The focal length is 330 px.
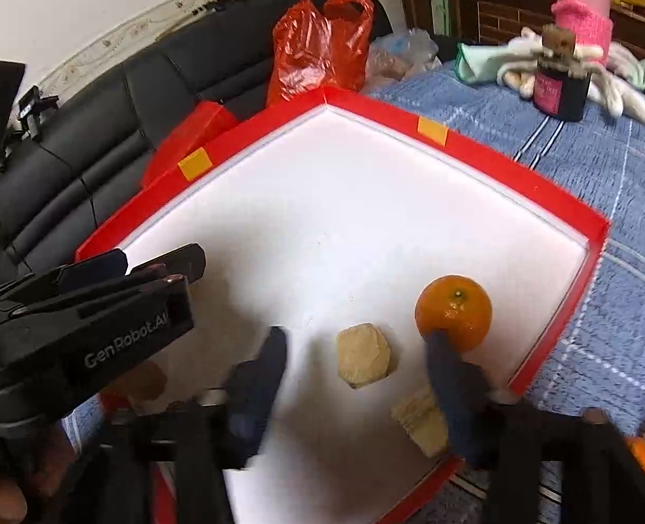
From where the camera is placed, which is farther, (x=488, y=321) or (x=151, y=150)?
(x=151, y=150)

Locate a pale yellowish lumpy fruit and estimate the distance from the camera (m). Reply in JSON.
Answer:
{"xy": [364, 355], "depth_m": 0.130}

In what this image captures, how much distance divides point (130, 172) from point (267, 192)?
2.691 ft

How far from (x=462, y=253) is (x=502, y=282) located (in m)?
0.03

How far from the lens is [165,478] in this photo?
0.396ft

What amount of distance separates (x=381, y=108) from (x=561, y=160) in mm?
150

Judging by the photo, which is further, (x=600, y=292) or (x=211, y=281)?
(x=211, y=281)

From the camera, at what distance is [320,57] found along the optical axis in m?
0.67

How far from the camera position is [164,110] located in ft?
2.66

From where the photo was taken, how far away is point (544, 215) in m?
0.16

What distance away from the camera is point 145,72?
756mm

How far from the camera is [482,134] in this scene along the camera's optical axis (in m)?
0.23

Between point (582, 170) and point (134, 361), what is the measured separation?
0.29m

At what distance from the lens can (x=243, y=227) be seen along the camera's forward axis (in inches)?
8.44

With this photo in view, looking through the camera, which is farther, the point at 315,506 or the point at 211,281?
the point at 211,281

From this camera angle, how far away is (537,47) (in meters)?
0.22

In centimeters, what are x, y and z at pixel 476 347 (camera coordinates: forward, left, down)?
(13.5, -7.0, 4.0)

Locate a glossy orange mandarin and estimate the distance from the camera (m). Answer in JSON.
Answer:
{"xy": [454, 313], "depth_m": 0.121}

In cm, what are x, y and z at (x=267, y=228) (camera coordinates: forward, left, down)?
(20.9, 3.6, -2.1)
